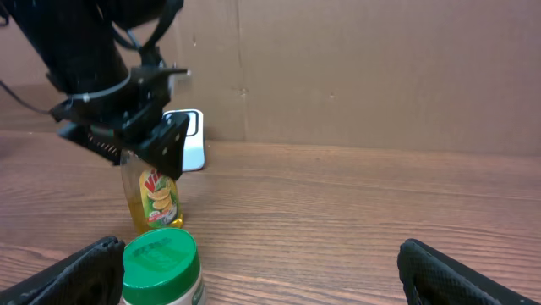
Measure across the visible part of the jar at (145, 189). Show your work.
Actual span ≈ 6.1 cm
Edges: (125, 194), (175, 183)
Span in pixels = sqrt((175 - 125)^2 + (194 - 183)^2) = 51 px
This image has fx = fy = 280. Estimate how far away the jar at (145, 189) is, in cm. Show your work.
Depth = focal length * actual span / span in pixels = 280 * 6.1 / 51 = 33.5 cm
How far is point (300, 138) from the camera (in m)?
0.63
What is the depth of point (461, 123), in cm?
55.0
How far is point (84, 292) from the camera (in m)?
0.08
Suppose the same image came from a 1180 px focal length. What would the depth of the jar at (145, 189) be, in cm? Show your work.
Depth = focal length * actual span / span in pixels = 1180 * 6.1 / 51 = 141.1 cm
